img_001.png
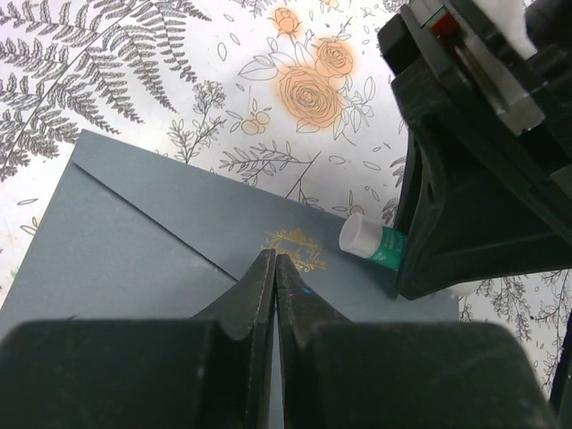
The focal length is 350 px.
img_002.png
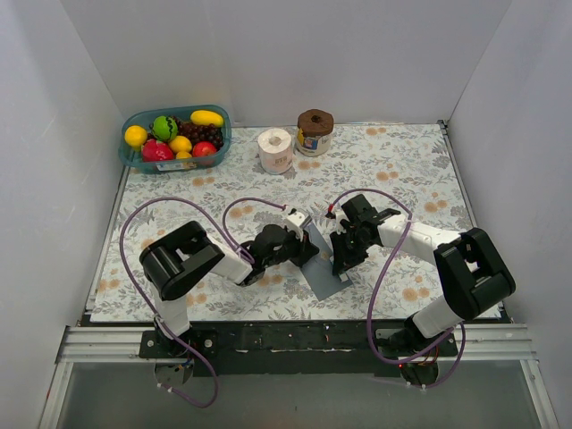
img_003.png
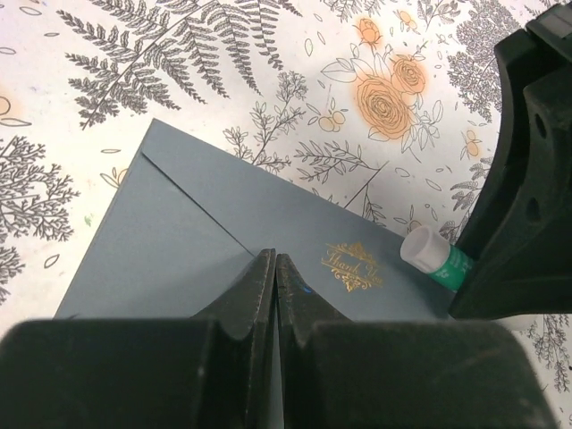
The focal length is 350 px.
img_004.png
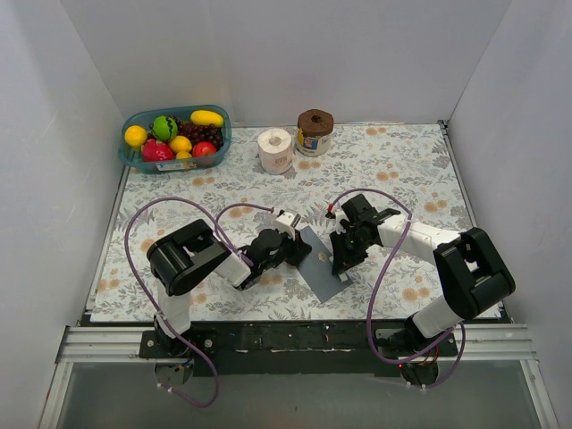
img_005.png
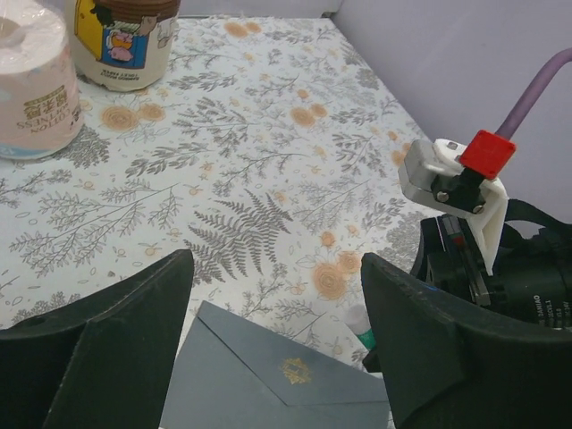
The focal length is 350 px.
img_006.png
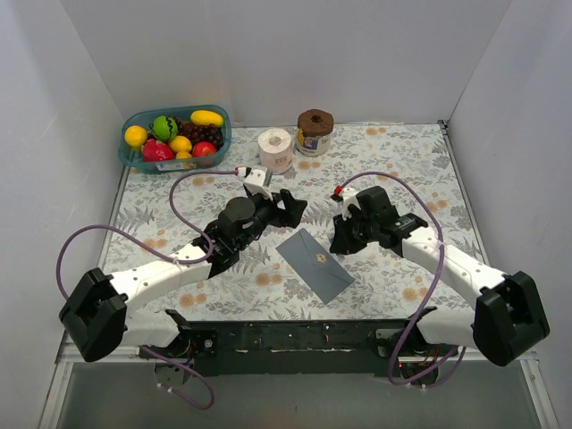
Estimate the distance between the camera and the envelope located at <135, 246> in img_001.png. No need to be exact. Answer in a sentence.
Relative to the camera, the envelope located at <135, 246> in img_001.png sits at a depth of 6 inches.
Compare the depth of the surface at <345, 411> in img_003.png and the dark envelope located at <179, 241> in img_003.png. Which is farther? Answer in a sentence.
Of the surface at <345, 411> in img_003.png and the dark envelope located at <179, 241> in img_003.png, the more distant from the viewpoint is the dark envelope located at <179, 241> in img_003.png.
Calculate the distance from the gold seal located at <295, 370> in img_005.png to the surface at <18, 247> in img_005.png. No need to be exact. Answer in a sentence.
The gold seal located at <295, 370> in img_005.png and the surface at <18, 247> in img_005.png are 11 inches apart.
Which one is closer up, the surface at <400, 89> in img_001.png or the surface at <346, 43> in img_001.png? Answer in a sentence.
Of the surface at <400, 89> in img_001.png and the surface at <346, 43> in img_001.png, the lower depth value goes to the surface at <400, 89> in img_001.png.
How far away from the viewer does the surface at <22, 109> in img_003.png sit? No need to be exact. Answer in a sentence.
The distance from the camera to the surface at <22, 109> in img_003.png comes out to 5 inches.
